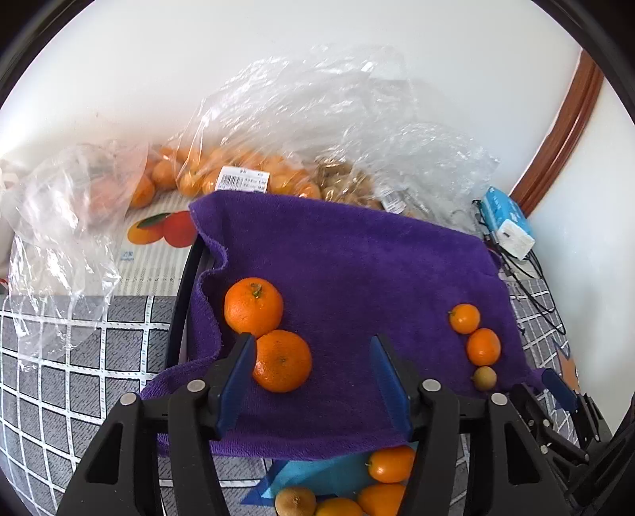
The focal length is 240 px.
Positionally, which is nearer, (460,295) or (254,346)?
(254,346)

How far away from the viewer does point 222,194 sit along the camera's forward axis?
0.665 feet

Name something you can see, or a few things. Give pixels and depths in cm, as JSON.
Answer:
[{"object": "pale yellow fruit", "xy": [485, 378], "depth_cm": 17.3}, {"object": "purple towel", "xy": [357, 258], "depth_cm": 24.0}]

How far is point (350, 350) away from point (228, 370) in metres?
0.12

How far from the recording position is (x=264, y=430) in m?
0.14

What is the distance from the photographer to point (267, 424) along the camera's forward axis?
0.453 feet

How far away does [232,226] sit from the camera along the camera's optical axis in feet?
0.69

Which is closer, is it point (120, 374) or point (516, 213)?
point (120, 374)

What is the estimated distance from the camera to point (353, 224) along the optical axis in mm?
241

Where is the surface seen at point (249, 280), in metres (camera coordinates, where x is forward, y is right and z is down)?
(0.162, -0.044, 0.003)

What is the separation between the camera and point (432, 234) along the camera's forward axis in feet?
0.84

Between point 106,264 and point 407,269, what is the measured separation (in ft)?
0.91

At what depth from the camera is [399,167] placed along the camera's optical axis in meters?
0.28

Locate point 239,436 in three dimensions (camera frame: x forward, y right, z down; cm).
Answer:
(11.6, -4.4, 9.5)

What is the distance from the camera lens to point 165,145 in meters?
0.23

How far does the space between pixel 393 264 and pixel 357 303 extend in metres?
0.07

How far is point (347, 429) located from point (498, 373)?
185 mm

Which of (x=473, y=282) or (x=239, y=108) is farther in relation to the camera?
(x=473, y=282)
